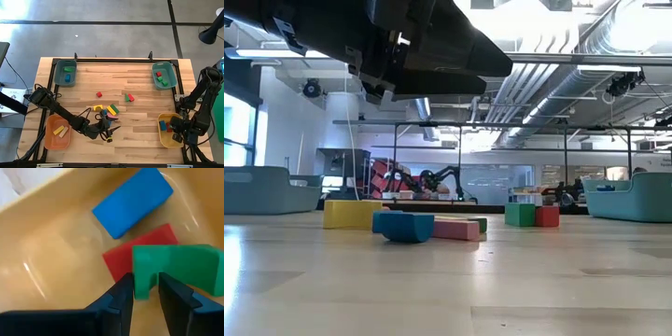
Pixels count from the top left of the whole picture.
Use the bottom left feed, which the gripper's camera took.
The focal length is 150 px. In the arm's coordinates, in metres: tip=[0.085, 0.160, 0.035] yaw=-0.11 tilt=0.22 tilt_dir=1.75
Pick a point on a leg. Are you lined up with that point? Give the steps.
Leg: at (144, 287)
Where the gripper would land: (147, 277)
Offset right in the picture ≈ -0.002 m
Offset up in the picture ≈ -0.005 m
Picture right, in the arm's axes = (cos(yaw), sin(yaw)) = (cos(-0.11), sin(-0.11)) = (0.994, -0.110)
Picture up, in the arm's axes = (-sin(yaw), cos(yaw)) = (0.110, 0.994)
Move = offset right * picture right + offset up * picture up = -0.002 * (0.994, -0.110) + (-0.005) * (0.110, 0.994) = (-0.003, -0.005) m
Target = tip + move = (0.085, 0.160) + (-0.003, -0.005) = (0.082, 0.155) m
Distance to move = sqrt((-0.003)^2 + (-0.005)^2) = 0.006 m
Lined up (within 0.02 m)? 0.006 < 0.02, so yes
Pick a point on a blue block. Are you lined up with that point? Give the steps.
Blue block: at (132, 201)
Where the gripper would land: (147, 277)
Offset right in the picture ≈ -0.012 m
Offset up in the picture ≈ 0.054 m
Picture right, in the arm's axes = (cos(yaw), sin(yaw)) = (cos(-0.11), sin(-0.11)) = (0.994, -0.110)
Picture up, in the arm's axes = (-sin(yaw), cos(yaw)) = (0.110, 0.994)
Move = offset right * picture right + offset up * picture up = -0.012 * (0.994, -0.110) + 0.054 * (0.110, 0.994) = (-0.006, 0.055) m
Target = tip + move = (0.085, 0.160) + (-0.006, 0.055) = (0.079, 0.215) m
Distance to move = sqrt((-0.006)^2 + 0.055^2) = 0.055 m
Lined up (within 0.02 m)? 0.055 >= 0.02, so no
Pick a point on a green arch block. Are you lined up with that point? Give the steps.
Green arch block: at (187, 267)
Where the gripper would land: (147, 277)
Offset right in the picture ≈ 0.028 m
Offset up in the picture ≈ 0.007 m
Picture right, in the arm's axes = (cos(yaw), sin(yaw)) = (cos(-0.11), sin(-0.11)) = (0.994, -0.110)
Picture up, in the arm's axes = (-sin(yaw), cos(yaw)) = (0.110, 0.994)
Move = offset right * picture right + offset up * picture up = 0.028 * (0.994, -0.110) + 0.007 * (0.110, 0.994) = (0.029, 0.004) m
Target = tip + move = (0.085, 0.160) + (0.029, 0.004) = (0.114, 0.164) m
Distance to move = sqrt(0.029^2 + 0.004^2) = 0.029 m
Lined up (within 0.02 m)? 0.029 >= 0.02, so no
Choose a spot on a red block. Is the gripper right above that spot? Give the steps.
Red block: at (119, 258)
Where the gripper would land: (147, 277)
Offset right in the picture ≈ -0.022 m
Offset up in the picture ≈ 0.011 m
Picture right, in the arm's axes = (cos(yaw), sin(yaw)) = (cos(-0.11), sin(-0.11)) = (0.994, -0.110)
Picture up, in the arm's axes = (-sin(yaw), cos(yaw)) = (0.110, 0.994)
Move = offset right * picture right + offset up * picture up = -0.022 * (0.994, -0.110) + 0.011 * (0.110, 0.994) = (-0.021, 0.013) m
Target = tip + move = (0.085, 0.160) + (-0.021, 0.013) = (0.064, 0.173) m
Distance to move = sqrt((-0.021)^2 + 0.013^2) = 0.025 m
Lined up (within 0.02 m)? 0.025 >= 0.02, so no
